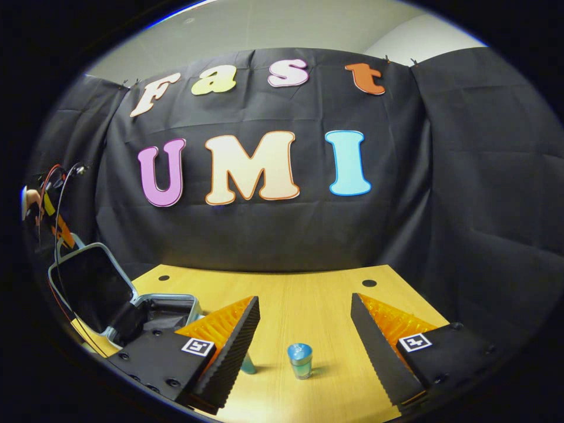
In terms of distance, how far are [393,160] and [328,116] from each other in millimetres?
365

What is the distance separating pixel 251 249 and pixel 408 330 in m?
0.708

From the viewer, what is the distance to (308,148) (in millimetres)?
720

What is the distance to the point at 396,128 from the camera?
703 millimetres

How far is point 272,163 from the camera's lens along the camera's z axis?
28.15 inches

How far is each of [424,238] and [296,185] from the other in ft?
2.281

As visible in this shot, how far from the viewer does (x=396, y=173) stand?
0.705m

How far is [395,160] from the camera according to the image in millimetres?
705

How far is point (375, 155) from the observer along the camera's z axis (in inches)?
28.02

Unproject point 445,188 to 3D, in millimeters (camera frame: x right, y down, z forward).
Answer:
(759, -135, 640)

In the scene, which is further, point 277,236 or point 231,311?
point 277,236

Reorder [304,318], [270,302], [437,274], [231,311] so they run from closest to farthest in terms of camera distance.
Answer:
[231,311]
[304,318]
[270,302]
[437,274]

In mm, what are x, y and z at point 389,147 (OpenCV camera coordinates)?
(477, -338, 709)

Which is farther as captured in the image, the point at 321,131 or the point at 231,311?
the point at 321,131

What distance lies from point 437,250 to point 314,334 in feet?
2.488

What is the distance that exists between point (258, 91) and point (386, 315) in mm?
954

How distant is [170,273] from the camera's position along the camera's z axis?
73.4 cm

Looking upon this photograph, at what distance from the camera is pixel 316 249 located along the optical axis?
73.4 cm

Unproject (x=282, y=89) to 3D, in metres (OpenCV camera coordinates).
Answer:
(-0.016, -0.643, 0.710)

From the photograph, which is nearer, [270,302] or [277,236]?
[270,302]

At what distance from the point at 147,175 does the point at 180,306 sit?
2.134ft

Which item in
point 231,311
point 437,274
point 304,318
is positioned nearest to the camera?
point 231,311

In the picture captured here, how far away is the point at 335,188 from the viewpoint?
711 millimetres
